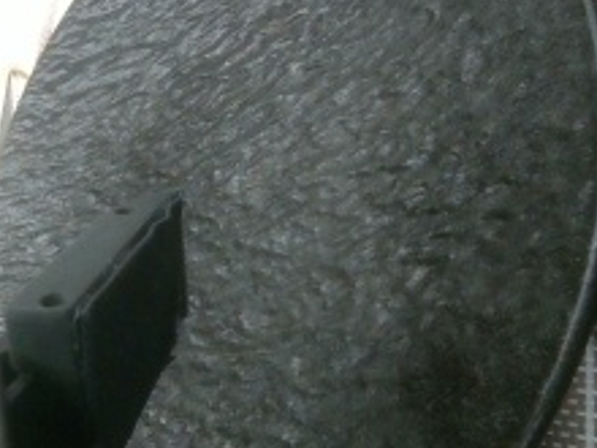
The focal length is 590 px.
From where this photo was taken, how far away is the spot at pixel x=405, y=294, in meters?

Approximately 0.119 meters

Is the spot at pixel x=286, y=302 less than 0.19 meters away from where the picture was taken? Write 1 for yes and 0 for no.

1

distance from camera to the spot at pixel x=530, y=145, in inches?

Approximately 4.0 inches

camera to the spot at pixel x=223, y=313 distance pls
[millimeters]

Approximately 154 millimeters

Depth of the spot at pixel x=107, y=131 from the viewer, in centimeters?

Approximately 20.1 centimeters

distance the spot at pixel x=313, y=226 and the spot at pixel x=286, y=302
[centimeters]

Approximately 1.9 centimeters

